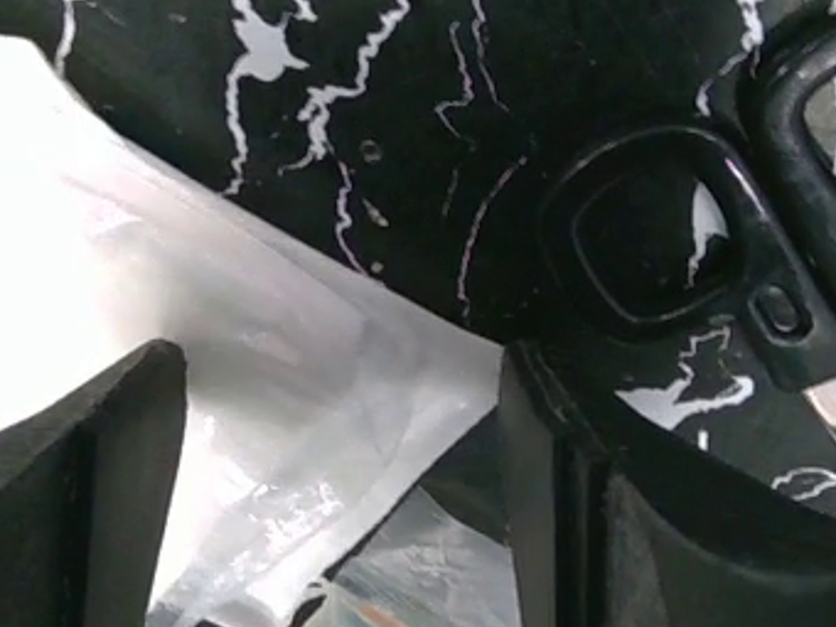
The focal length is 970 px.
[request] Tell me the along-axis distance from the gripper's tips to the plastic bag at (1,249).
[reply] Something like 1.5 centimetres.
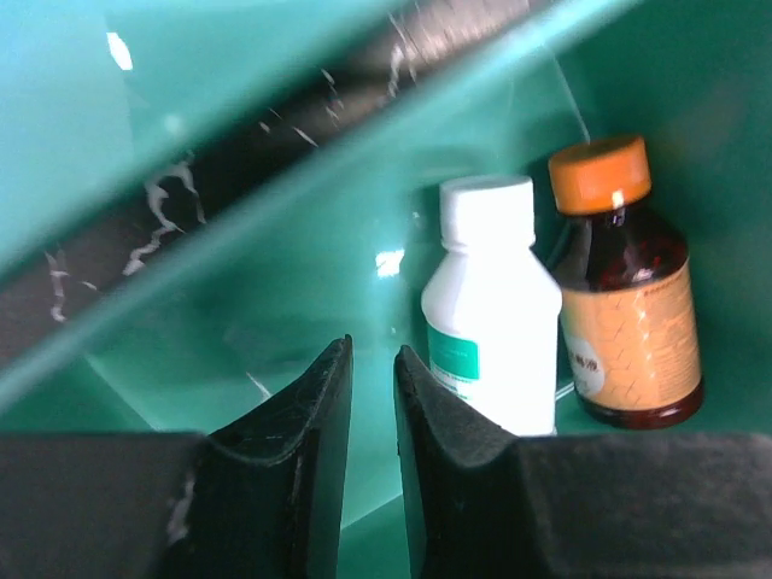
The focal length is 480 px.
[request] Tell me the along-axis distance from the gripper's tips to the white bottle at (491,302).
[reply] Something like 0.8 centimetres.
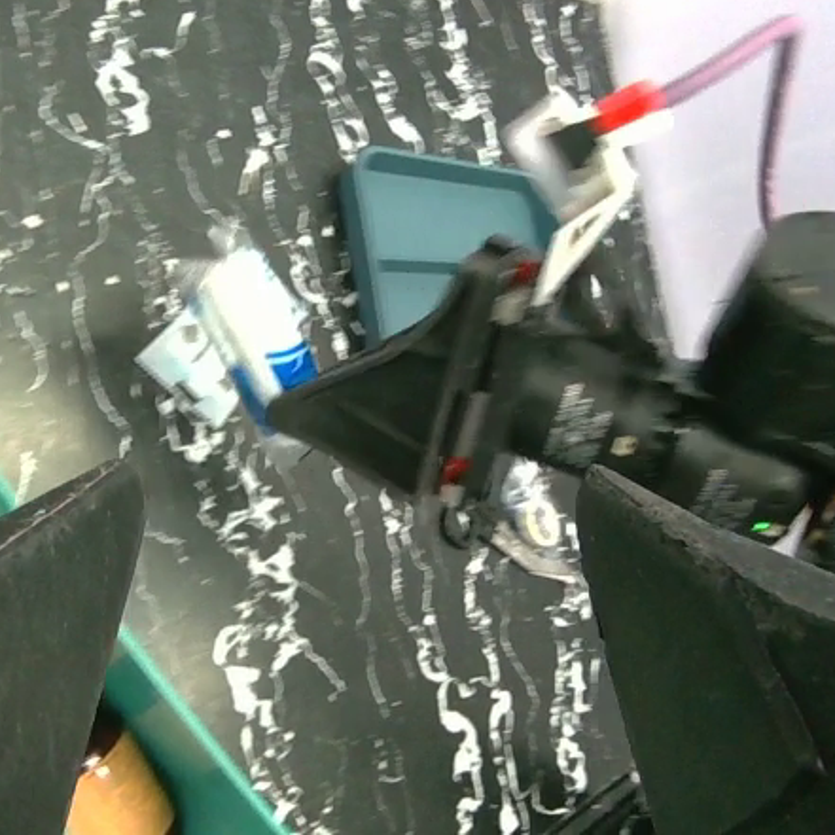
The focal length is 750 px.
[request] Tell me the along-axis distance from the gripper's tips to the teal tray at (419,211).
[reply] Something like 37.4 centimetres.
